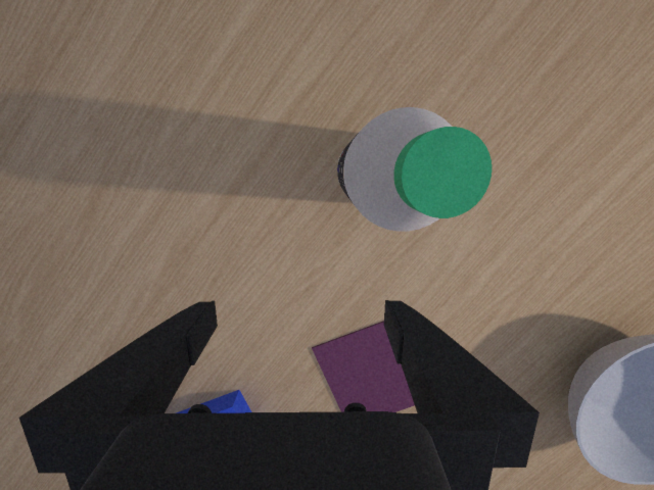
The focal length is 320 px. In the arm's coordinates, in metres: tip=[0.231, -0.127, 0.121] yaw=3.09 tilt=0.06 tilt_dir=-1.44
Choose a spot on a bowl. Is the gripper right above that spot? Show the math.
Bowl: pixel (616, 409)
Going straight down, the gripper lands at: (314, 236)
Offset right in the image ≈ 0.322 m
Offset up in the image ≈ -0.189 m
Image right, in the arm's axes = (cos(yaw), sin(yaw)) = (cos(3.09), sin(3.09)) = (-0.999, 0.052)
Image up, in the arm's axes = (-sin(yaw), cos(yaw)) = (-0.052, -0.999)
Move = offset right × image right + offset up × image up = 0.322 × (-0.999, 0.052) + (-0.189) × (-0.052, -0.999) = (-0.312, 0.206) m
New position = tip + move = (0.231, -0.127) + (-0.312, 0.206) = (-0.081, 0.079) m
Length of the move = √((-0.312)² + 0.206²) = 0.374 m
Lined up (within 0.02 m)? 0.374 ≥ 0.02, so no
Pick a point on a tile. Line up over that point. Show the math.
Tile: pixel (364, 371)
Going straight down, the gripper lands at: (314, 236)
Offset right in the image ≈ 0.051 m
Offset up in the image ≈ -0.144 m
Image right, in the arm's axes = (cos(yaw), sin(yaw)) = (cos(3.09), sin(3.09)) = (-0.999, 0.052)
Image up, in the arm's axes = (-sin(yaw), cos(yaw)) = (-0.052, -0.999)
Move = offset right × image right + offset up × image up = 0.051 × (-0.999, 0.052) + (-0.144) × (-0.052, -0.999) = (-0.043, 0.147) m
New position = tip + move = (0.231, -0.127) + (-0.043, 0.147) = (0.188, 0.020) m
Length of the move = √((-0.043)² + 0.147²) = 0.153 m
Already lined up (within 0.02 m)? 0.153 ≥ 0.02, so no
